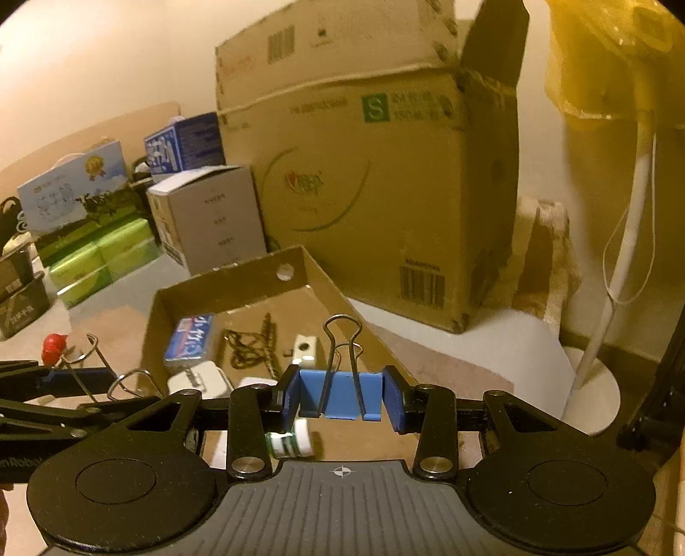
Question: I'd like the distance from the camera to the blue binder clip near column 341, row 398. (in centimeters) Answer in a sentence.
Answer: The blue binder clip near column 341, row 398 sits 12 cm from the camera.

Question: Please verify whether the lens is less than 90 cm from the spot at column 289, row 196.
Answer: Yes

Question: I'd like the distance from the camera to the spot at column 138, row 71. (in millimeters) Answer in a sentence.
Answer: From the lens, the spot at column 138, row 71 is about 1262 mm away.

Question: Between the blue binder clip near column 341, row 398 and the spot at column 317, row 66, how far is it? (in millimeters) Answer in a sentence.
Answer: Taking depth into account, the spot at column 317, row 66 and the blue binder clip near column 341, row 398 are 324 mm apart.

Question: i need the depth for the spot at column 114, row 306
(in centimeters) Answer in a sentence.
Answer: In this image, the depth of the spot at column 114, row 306 is roughly 49 cm.

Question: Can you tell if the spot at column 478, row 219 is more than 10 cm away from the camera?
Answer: Yes

